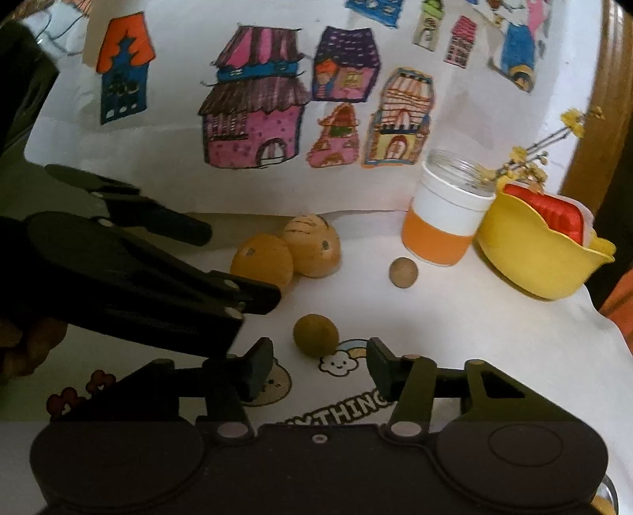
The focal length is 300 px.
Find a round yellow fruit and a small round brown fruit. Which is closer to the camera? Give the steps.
Round yellow fruit: pixel (313, 242), depth ≈ 22.1 cm
Small round brown fruit: pixel (315, 335), depth ≈ 17.8 cm
Comparison: 17.8 < 22.1
Closer: small round brown fruit
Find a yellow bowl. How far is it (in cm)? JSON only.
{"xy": [541, 260], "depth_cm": 24.6}
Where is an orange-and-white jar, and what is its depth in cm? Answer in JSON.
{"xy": [451, 201], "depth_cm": 25.5}
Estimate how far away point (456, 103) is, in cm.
25.6
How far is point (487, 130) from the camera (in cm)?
30.0
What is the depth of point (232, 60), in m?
0.155
